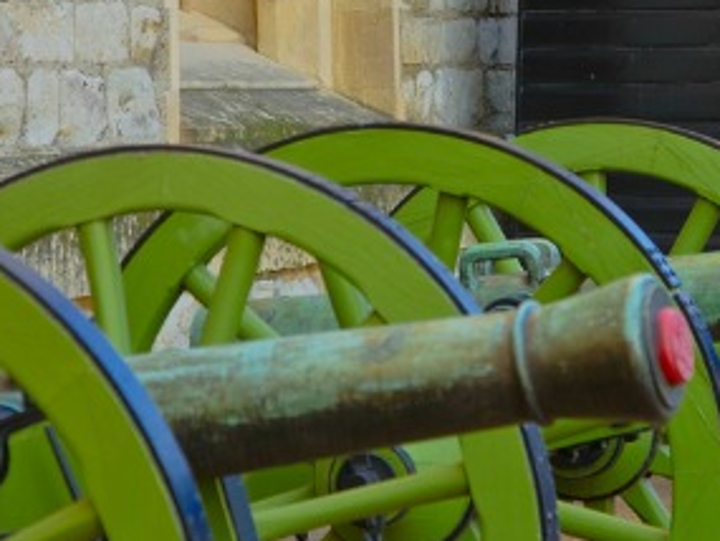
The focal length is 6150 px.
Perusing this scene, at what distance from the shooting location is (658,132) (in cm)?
960

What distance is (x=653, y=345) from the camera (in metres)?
5.07

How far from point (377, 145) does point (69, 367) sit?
278 cm

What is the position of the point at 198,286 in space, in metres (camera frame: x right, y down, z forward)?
(-0.21, 0.02, 7.88)

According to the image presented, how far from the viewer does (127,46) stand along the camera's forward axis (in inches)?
532

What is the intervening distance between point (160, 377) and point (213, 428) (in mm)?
99

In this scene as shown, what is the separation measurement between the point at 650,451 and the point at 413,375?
3.39m

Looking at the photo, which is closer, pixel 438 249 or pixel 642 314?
pixel 642 314

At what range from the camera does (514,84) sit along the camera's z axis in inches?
677

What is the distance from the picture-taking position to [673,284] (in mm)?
7514

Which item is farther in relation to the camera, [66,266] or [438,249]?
[66,266]

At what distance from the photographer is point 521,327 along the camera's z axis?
527 cm

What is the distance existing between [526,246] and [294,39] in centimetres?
726

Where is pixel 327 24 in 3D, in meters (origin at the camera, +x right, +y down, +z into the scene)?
(-0.08, -0.63, 15.83)

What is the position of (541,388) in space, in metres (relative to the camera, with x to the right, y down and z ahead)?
(0.15, 0.10, 5.23)

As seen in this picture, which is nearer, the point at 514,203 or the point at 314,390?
the point at 314,390

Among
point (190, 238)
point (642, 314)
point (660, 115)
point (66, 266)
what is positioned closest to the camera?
point (642, 314)

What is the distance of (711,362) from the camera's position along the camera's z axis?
7720mm

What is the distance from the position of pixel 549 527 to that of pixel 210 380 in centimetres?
100

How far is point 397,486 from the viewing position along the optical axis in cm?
667

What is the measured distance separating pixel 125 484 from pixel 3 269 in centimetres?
22

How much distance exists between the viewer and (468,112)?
1716 centimetres

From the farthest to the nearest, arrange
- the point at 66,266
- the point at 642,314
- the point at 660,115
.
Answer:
the point at 660,115
the point at 66,266
the point at 642,314
